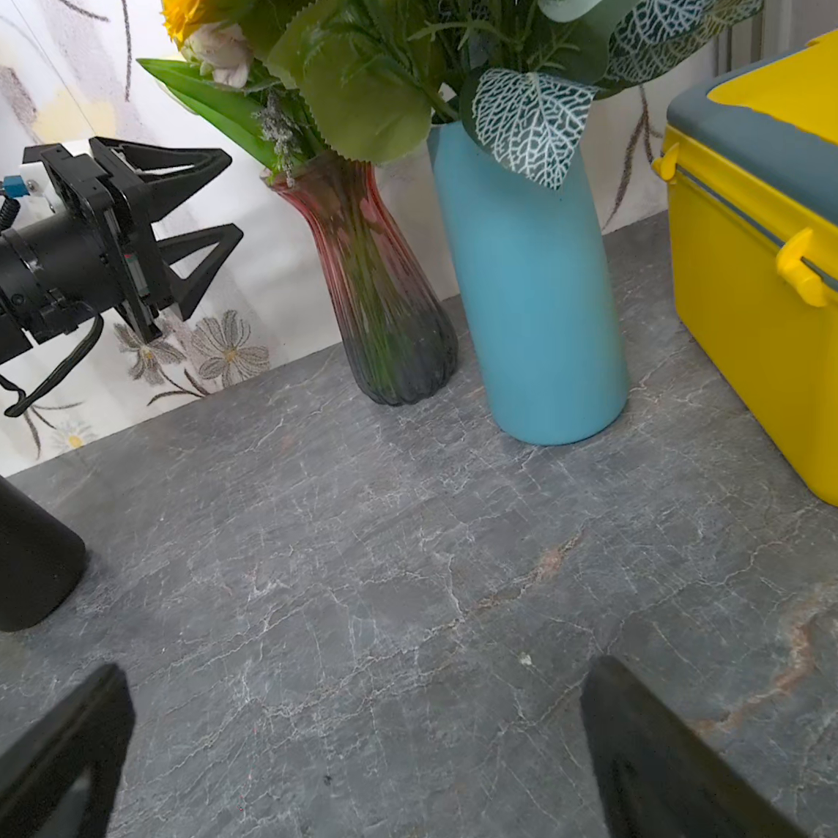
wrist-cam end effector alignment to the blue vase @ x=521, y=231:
3.7 inches to the right, then 1.9 inches up.
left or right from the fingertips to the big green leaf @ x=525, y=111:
Right.
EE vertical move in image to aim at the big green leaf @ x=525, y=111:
Up.
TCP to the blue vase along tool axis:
8.8 inches.
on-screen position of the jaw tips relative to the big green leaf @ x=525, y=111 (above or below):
Below.
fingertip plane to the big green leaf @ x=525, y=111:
7.1 inches.
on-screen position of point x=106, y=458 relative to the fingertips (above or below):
Above.
